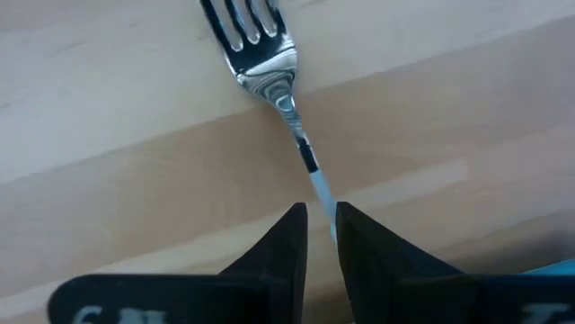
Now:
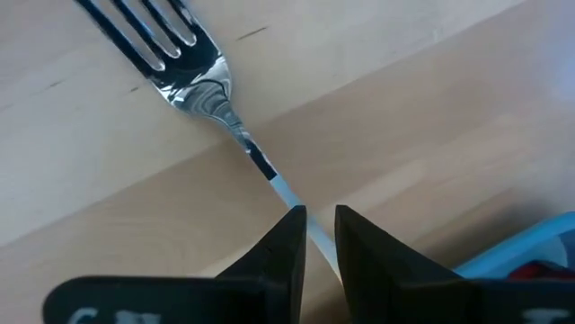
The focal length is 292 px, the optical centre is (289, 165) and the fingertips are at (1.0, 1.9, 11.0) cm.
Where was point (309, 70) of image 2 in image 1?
[362, 47]
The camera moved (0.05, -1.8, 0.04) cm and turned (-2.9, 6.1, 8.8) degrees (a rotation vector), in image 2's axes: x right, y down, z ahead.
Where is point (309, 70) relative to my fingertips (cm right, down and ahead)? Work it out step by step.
Match in image 1: (362, 47)
Lens distortion: small
Without the rotation = (362, 47) rotated by (2.9, -6.1, -8.8) degrees = (311, 24)
Disparity in y = 24 - 70 = -46 px
Pixels from centre = 24 - 165 = -141 px
Depth = (focal length × move down - pixels from centre × move ahead) / disparity = (292 × (-1.8) - (-141) × 0.04) / (-46) = (-525.6 - (-5.64)) / (-46) = -519.96 / (-46) = 11.3 cm
Right of the camera = (x - centre x) × depth / focal length = (309 - 289) × 11.3 / 292 = 0.8 cm
Down from the camera = (y - centre y) × depth / focal length = (70 - 165) × 11.3 / 292 = -3.7 cm
Offset = (right, down, depth) - fingertips = (0.8, -3.7, 11.3) - (1.0, 1.9, 11.0) = (-0.2, -5.6, 0.3) cm
Between the fingers? no
